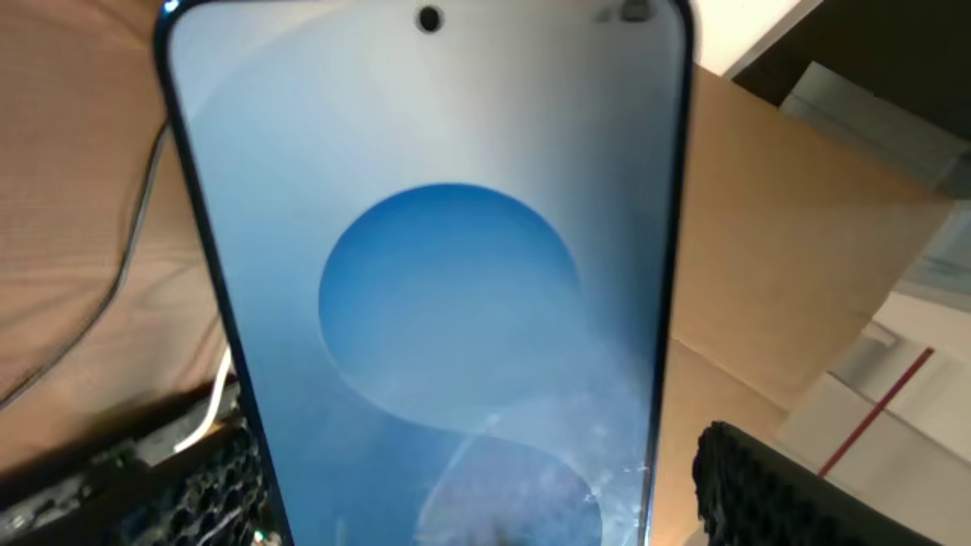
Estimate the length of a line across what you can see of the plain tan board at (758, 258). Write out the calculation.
Real size ≈ 39.0 cm
Edge pixels: (705, 356), (824, 139)
Size in pixels = √((824 - 705)² + (356 - 139)²) = 247 px
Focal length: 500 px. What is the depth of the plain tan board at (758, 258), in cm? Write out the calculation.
Distance from the camera = focal length · real size / size in pixels = 500 · 39.0 / 247 = 78.9 cm
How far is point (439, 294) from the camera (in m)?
0.083
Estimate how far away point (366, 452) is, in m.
0.090
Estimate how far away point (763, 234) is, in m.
0.796
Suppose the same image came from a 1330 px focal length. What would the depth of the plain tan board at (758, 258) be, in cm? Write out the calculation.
Distance from the camera = focal length · real size / size in pixels = 1330 · 39.0 / 247 = 210.0 cm
